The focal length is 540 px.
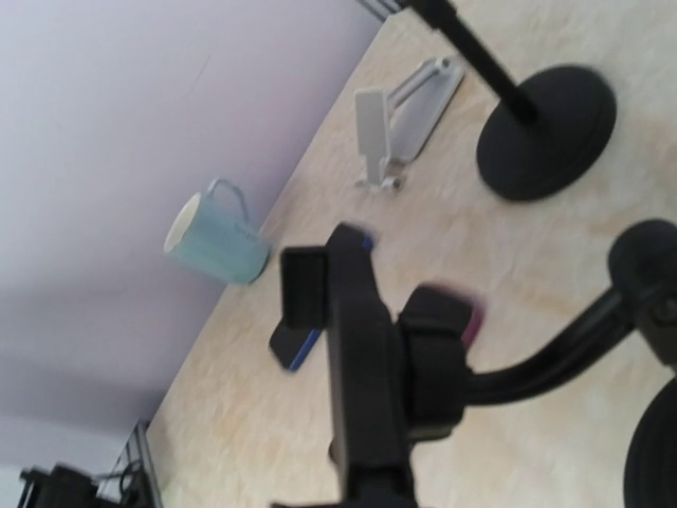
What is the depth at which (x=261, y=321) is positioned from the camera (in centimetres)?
59.6

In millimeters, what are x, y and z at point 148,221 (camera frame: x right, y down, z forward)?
(-255, -45, 723)

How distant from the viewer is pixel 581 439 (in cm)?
24.4

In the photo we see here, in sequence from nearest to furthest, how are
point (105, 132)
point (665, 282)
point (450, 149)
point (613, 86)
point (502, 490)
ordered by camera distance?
1. point (665, 282)
2. point (502, 490)
3. point (613, 86)
4. point (450, 149)
5. point (105, 132)

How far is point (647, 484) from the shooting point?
19.2cm

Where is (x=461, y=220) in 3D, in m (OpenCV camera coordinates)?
(0.098, -0.026, 0.404)

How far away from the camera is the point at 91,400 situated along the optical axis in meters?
0.732

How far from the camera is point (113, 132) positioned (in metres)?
0.679

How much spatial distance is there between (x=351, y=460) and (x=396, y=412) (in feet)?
0.041

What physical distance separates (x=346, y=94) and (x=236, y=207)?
0.718ft

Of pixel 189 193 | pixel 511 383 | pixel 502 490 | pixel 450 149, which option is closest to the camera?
pixel 511 383

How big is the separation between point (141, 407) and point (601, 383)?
687mm

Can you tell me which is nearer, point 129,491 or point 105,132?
point 129,491

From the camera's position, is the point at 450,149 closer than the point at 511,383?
No

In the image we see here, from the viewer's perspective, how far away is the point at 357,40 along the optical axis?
80.2cm

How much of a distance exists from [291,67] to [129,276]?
0.380m

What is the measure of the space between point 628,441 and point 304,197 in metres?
0.506

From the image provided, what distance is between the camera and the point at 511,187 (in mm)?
357

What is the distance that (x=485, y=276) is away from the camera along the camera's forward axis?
0.356m

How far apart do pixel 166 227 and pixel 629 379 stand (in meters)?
0.631

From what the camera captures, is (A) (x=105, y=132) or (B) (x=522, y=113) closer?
(B) (x=522, y=113)

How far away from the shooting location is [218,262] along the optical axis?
24.75 inches

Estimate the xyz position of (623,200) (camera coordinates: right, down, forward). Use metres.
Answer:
(0.169, -0.031, 0.291)
